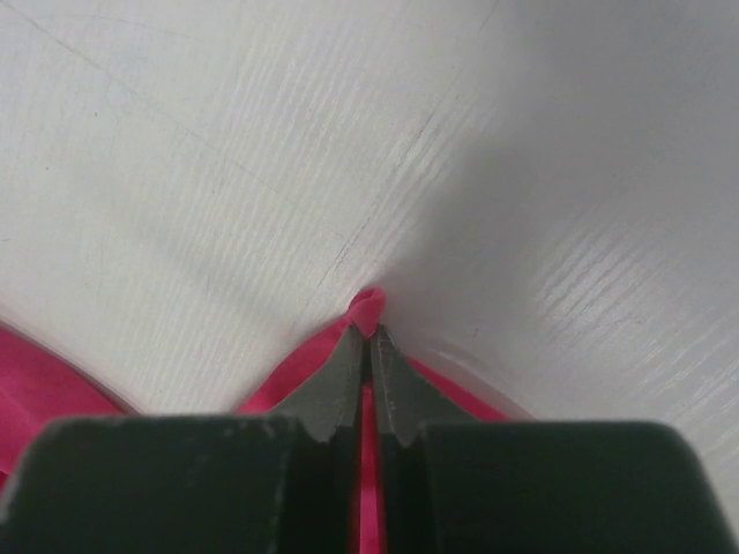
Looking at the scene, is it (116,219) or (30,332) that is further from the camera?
(30,332)

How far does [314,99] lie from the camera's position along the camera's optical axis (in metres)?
0.14

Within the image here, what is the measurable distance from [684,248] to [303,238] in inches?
4.41

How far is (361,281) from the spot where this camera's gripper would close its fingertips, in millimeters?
18

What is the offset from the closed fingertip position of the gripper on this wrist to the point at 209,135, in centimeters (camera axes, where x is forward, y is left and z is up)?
(0.1, 5.3, 6.7)

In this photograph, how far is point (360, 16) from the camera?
125mm

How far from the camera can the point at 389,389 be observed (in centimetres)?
9.2

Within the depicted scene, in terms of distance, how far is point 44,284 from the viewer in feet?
0.65

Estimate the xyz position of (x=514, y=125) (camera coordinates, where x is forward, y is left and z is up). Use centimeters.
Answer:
(12.2, -3.9, 4.3)

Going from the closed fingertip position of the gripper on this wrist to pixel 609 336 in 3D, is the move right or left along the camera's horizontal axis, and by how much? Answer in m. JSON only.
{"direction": "right", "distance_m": 0.072}

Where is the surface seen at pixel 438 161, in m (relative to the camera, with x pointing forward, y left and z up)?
(0.131, -0.020, 0.036)

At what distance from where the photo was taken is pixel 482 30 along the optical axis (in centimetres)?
11.7

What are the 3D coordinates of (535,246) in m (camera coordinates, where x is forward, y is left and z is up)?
(0.131, -0.048, 0.011)

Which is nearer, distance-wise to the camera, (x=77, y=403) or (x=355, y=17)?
(x=355, y=17)

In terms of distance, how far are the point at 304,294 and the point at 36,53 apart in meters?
0.13

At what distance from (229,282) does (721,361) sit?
15.9 centimetres

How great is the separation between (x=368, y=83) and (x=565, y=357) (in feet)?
0.33

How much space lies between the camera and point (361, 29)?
0.12m

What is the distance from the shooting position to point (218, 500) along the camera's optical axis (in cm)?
3.0

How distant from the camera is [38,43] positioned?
0.519ft

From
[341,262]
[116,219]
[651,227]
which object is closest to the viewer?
[651,227]

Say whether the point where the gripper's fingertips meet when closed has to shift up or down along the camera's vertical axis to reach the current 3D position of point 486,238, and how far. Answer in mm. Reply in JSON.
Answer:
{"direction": "up", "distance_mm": 31}

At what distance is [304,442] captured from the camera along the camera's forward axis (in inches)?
1.53

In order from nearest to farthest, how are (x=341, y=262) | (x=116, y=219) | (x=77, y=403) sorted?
(x=341, y=262) → (x=116, y=219) → (x=77, y=403)

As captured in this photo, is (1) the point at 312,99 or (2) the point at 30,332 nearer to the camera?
(1) the point at 312,99

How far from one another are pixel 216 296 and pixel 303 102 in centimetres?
7.9

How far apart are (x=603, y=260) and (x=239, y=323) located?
4.99 inches
